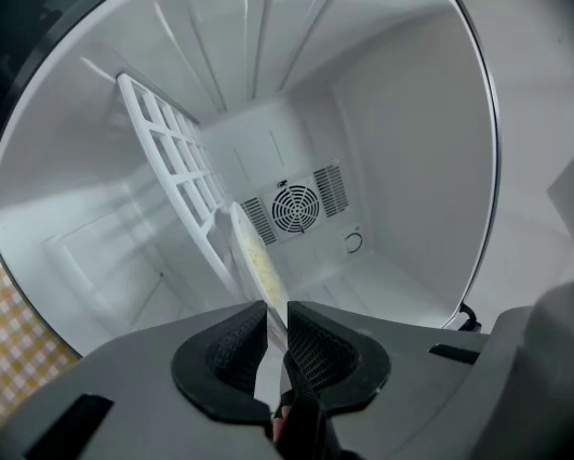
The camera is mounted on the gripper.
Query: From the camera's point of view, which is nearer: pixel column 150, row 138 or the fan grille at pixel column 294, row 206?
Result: Out of pixel column 150, row 138 and the fan grille at pixel column 294, row 206, closest to the camera is pixel column 150, row 138.
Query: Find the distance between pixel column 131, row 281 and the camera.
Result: The image puts pixel column 131, row 281 at a depth of 161mm.
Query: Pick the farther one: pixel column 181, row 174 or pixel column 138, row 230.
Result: Of pixel column 181, row 174 and pixel column 138, row 230, the one farther from the camera is pixel column 138, row 230.
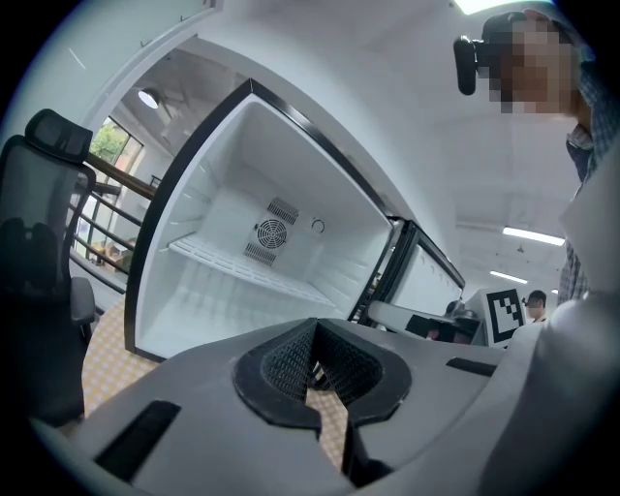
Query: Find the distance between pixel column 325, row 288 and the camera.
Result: The image puts pixel column 325, row 288 at a depth of 398mm.
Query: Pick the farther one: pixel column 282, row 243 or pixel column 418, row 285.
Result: Of pixel column 282, row 243 and pixel column 418, row 285, the one farther from the camera is pixel column 282, row 243.
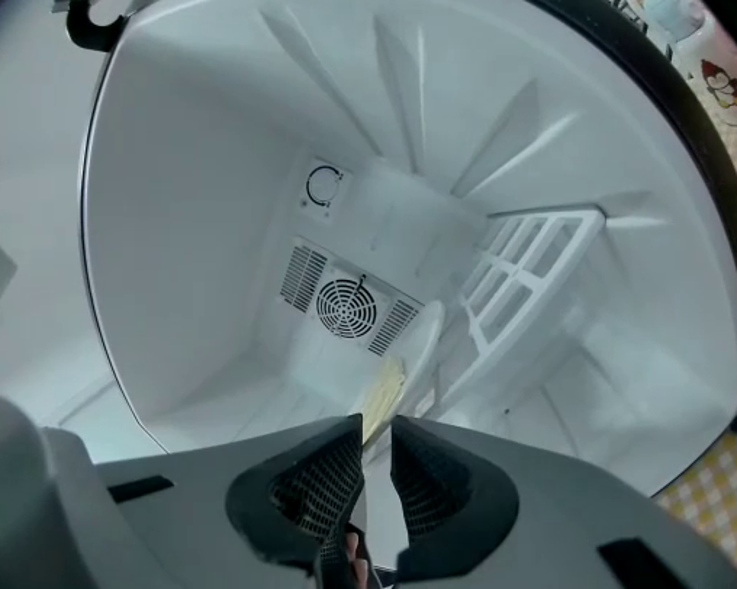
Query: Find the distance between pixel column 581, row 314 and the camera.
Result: The image puts pixel column 581, row 314 at a depth of 188mm.
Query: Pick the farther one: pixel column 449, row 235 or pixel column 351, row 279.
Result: Of pixel column 449, row 235 and pixel column 351, row 279, the one farther from the camera is pixel column 351, row 279.
